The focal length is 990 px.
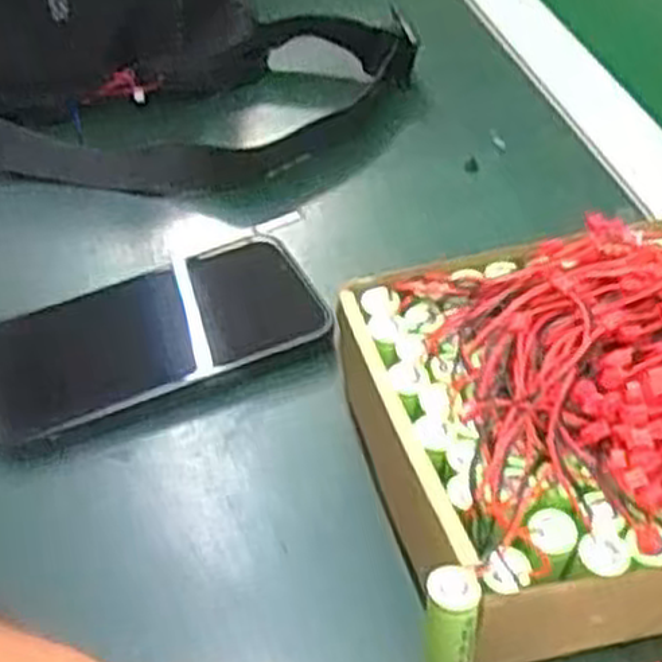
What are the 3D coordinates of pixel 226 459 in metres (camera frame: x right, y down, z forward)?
(-0.040, 0.049, 0.375)

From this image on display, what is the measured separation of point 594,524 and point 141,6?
1.190ft

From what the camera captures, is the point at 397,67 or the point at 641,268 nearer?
the point at 641,268

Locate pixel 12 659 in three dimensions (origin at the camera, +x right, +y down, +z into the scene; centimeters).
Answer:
(-7.2, 7.4, 21.8)

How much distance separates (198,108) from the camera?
545 mm

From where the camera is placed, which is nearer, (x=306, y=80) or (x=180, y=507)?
(x=180, y=507)

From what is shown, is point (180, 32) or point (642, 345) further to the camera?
point (180, 32)

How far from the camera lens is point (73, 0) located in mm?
510

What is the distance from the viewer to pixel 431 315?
35.3 cm

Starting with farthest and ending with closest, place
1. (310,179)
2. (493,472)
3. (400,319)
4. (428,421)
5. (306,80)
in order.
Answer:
(306,80), (310,179), (400,319), (428,421), (493,472)

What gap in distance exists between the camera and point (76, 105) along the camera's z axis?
528 mm

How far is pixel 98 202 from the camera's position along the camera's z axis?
495 mm

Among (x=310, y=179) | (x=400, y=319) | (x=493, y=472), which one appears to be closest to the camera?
(x=493, y=472)

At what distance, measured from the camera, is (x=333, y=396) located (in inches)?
15.49

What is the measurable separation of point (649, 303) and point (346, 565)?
0.438 ft

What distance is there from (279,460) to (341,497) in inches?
1.16

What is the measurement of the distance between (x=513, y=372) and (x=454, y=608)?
85 millimetres

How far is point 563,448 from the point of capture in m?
0.31

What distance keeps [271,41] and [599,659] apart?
1.238 feet

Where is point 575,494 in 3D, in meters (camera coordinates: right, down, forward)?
(0.072, 0.049, 0.304)

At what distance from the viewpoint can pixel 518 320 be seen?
33.0 centimetres

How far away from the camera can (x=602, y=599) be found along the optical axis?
0.29 meters

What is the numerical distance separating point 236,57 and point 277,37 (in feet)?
0.09
